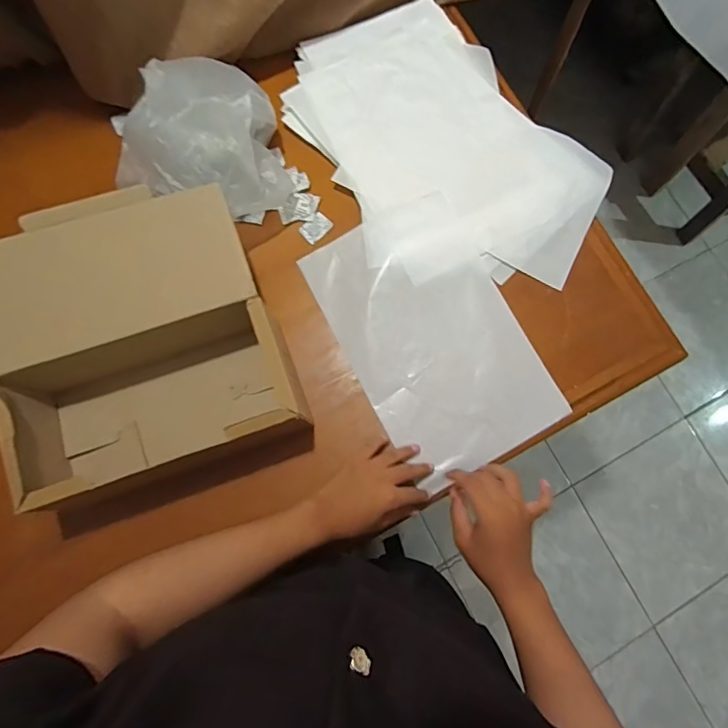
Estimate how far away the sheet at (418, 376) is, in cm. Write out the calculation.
Edge pixels: (356, 227), (496, 460)
Actual size ≈ 34.4 cm
Size in pixels = √((496 - 356)² + (460 - 227)²) = 272 px
Focal length ≈ 480 px
Distance = focal length × actual size / size in pixels = 480 × 34.4 / 272 = 60.7 cm
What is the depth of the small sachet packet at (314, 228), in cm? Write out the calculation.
Edge pixels: (304, 238), (327, 217)
Actual size ≈ 4.2 cm
Size in pixels = √((327 - 304)² + (238 - 217)²) = 31 px
Distance = focal length × actual size / size in pixels = 480 × 4.2 / 31 = 65.0 cm
